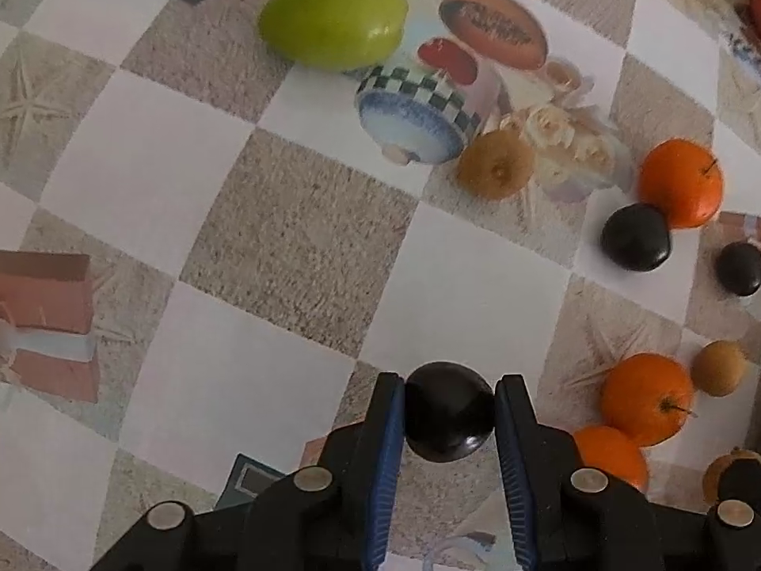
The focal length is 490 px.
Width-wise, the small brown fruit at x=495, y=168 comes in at 1.1 inches.
